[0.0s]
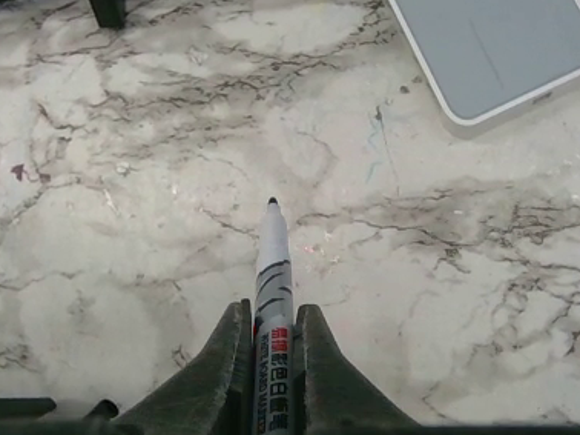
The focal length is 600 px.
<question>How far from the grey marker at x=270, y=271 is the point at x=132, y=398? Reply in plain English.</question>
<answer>Best guess: 17 centimeters.</answer>
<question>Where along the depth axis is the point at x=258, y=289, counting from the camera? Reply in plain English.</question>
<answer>Looks like 16 centimeters.</answer>
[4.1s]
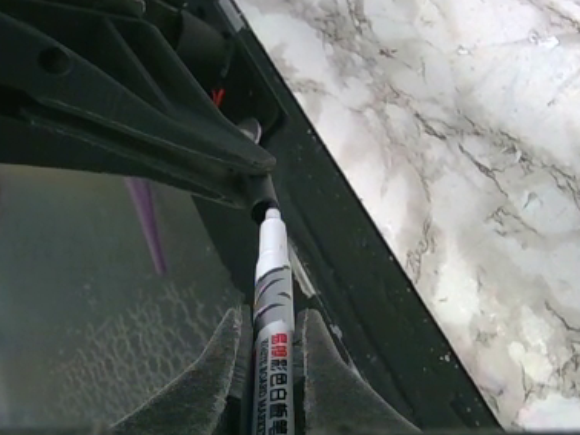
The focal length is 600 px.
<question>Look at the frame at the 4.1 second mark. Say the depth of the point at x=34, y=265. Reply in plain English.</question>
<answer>Estimated at 67 centimeters.</answer>
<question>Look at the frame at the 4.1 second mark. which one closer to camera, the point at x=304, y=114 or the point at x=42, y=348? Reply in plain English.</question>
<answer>The closer one is the point at x=304, y=114.</answer>
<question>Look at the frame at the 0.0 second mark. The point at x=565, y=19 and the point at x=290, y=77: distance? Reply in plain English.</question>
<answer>Straight line: 12 centimeters.</answer>
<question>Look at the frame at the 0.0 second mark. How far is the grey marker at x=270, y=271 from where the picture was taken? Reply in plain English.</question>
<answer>About 16 centimeters.</answer>
